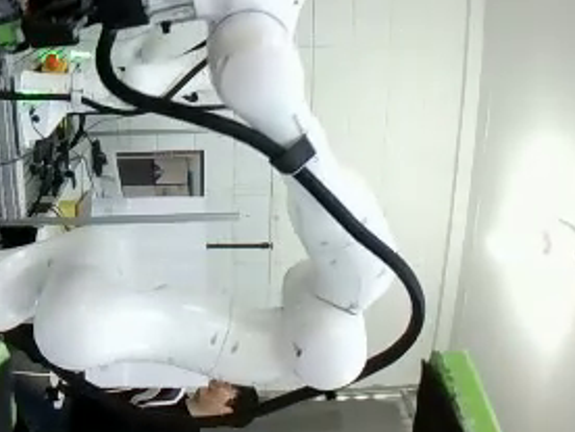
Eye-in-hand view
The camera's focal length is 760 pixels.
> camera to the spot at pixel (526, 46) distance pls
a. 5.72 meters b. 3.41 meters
b.
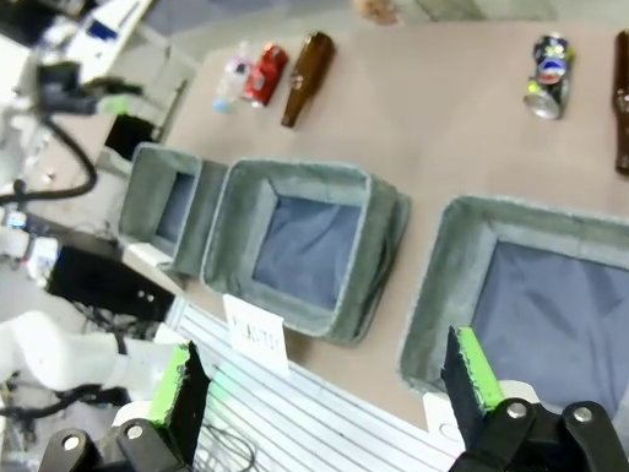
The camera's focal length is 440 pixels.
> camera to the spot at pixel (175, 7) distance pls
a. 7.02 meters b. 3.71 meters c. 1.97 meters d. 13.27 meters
b.
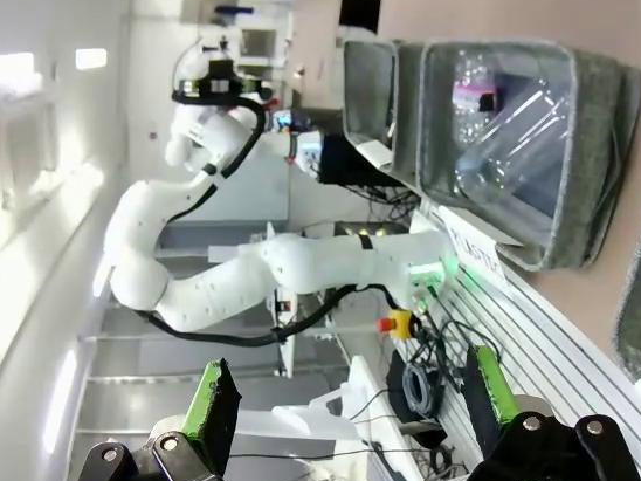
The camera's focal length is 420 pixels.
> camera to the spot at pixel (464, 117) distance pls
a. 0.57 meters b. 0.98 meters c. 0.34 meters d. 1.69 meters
a.
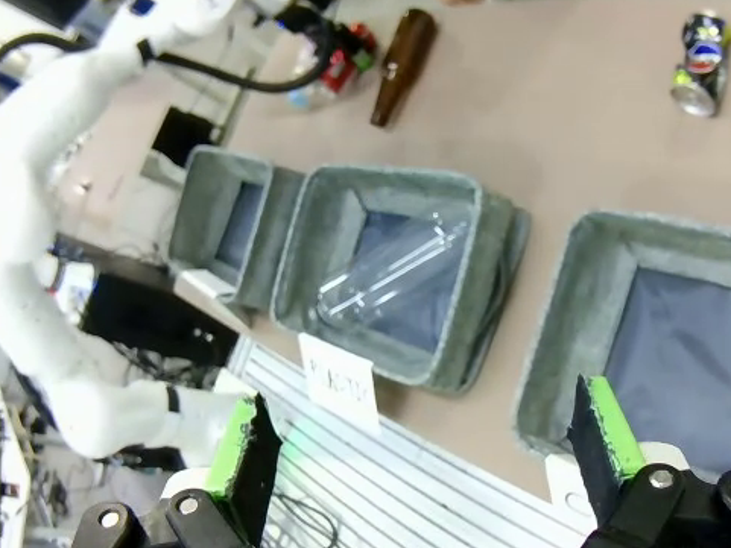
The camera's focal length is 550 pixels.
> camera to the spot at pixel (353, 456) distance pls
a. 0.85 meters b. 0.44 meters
a.
